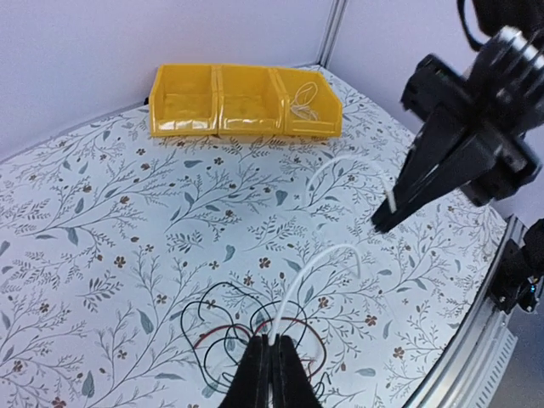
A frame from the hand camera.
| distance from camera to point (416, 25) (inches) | 22.8 |
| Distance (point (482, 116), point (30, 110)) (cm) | 66.0 |
